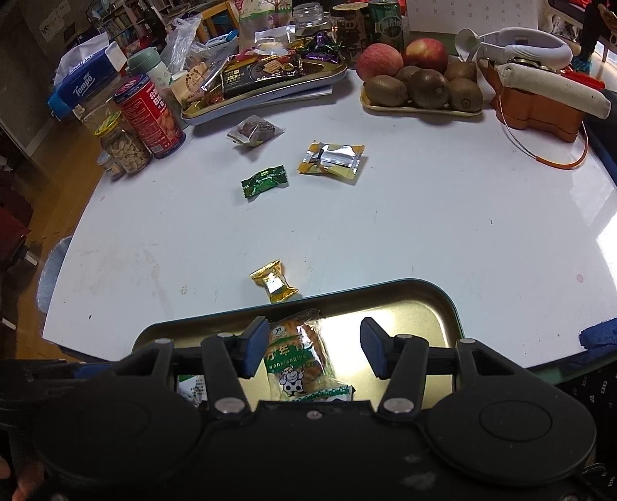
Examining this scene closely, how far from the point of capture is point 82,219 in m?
0.461

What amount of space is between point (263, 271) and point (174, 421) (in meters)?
0.243

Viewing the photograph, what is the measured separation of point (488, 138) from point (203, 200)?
16.27 inches

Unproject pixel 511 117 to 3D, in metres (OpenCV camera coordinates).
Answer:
(0.289, -0.199, 0.317)

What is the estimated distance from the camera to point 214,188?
386mm

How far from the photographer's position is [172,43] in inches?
20.16

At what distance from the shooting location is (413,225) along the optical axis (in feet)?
0.947

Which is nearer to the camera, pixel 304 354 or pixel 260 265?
pixel 304 354

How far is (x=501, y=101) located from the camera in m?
0.320

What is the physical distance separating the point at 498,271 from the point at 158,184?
1.669ft

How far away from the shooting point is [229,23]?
1.519 meters

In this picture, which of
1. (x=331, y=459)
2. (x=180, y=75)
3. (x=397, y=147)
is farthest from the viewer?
(x=180, y=75)

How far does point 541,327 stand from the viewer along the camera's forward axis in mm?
204

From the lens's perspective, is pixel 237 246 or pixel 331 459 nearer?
pixel 331 459

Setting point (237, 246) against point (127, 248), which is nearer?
point (237, 246)

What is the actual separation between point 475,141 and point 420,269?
21.6cm

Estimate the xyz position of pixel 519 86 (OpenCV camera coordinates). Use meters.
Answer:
(0.280, -0.229, 0.271)

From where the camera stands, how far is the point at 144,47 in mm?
1781

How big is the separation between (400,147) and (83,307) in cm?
53.2

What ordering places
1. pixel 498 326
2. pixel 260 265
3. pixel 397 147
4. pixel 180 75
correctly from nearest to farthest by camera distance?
1. pixel 498 326
2. pixel 260 265
3. pixel 397 147
4. pixel 180 75

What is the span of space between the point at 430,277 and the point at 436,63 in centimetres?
35.4

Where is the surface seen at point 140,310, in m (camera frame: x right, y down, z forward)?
(-0.222, 0.073, 0.312)

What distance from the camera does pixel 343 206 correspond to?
31.9 centimetres
